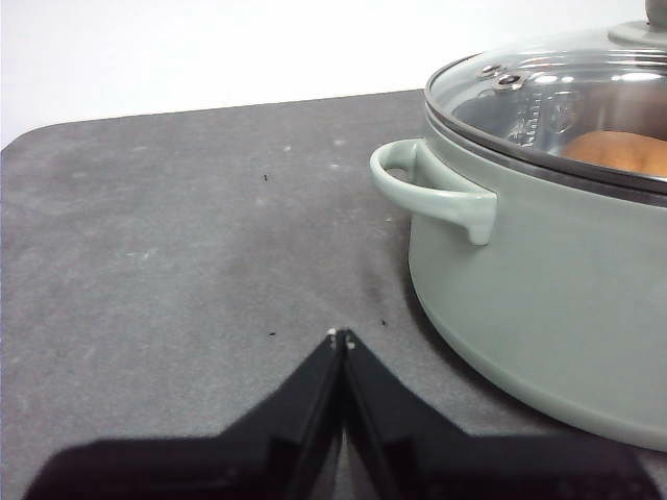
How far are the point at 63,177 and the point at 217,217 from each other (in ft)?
0.734

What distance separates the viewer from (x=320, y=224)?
0.420 meters

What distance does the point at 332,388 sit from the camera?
10.5 cm

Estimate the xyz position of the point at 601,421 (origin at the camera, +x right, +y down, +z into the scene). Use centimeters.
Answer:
(11.3, 7.4, 20.7)

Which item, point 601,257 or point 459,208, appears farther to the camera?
point 459,208

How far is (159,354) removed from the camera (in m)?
0.295

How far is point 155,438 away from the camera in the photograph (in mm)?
246

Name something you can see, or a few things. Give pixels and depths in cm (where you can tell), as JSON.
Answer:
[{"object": "potato", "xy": [625, 153], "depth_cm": 27.3}, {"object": "lid", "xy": [552, 88]}, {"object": "pot", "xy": [542, 271], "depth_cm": 19.3}]

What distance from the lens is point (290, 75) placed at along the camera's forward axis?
2.381 ft

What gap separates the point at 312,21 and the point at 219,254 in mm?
457

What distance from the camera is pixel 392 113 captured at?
67.0 centimetres

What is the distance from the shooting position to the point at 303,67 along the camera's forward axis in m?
0.723

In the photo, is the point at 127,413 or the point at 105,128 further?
the point at 105,128

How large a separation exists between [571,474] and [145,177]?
1.768 feet

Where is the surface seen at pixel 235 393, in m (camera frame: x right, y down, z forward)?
(-0.060, 0.081, 0.268)

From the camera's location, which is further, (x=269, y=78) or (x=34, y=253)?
(x=269, y=78)

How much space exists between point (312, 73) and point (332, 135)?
182mm

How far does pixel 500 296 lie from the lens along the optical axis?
216 millimetres
